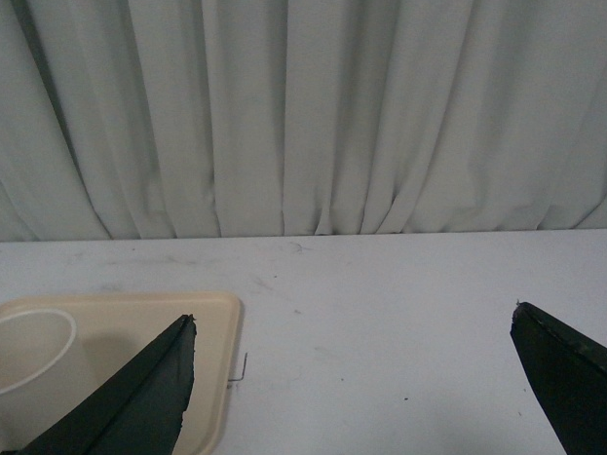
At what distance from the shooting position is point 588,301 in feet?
1.65

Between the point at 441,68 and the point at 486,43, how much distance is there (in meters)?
0.07

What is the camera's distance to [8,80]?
1.554 feet

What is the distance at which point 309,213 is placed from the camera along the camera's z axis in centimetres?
61.4

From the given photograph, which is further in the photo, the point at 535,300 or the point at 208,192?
the point at 208,192

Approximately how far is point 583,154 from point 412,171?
257 millimetres

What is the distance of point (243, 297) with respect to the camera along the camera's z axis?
1.687 feet

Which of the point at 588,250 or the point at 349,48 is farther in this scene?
the point at 588,250

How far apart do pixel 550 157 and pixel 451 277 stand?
9.05 inches

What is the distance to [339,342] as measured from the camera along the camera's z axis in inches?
17.52

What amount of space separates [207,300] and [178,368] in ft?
1.41

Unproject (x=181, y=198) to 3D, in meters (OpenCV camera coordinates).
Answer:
(-0.183, -0.044, 0.584)

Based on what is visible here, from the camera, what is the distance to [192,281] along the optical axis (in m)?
0.55

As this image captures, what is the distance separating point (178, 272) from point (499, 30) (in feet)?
1.74

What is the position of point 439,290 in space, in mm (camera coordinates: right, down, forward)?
(185, 86, 525)

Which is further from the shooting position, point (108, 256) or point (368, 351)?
point (108, 256)

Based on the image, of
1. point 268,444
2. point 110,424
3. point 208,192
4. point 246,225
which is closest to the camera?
point 110,424

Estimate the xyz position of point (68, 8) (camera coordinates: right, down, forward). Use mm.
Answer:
(-265, -248, 437)

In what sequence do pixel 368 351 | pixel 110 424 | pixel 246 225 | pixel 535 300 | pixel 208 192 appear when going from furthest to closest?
1. pixel 246 225
2. pixel 208 192
3. pixel 535 300
4. pixel 368 351
5. pixel 110 424

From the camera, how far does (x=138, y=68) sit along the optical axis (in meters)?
0.48

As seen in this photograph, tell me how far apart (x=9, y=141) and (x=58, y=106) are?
8.4 cm

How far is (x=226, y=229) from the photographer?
63.0cm

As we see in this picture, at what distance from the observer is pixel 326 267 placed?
1.873 feet
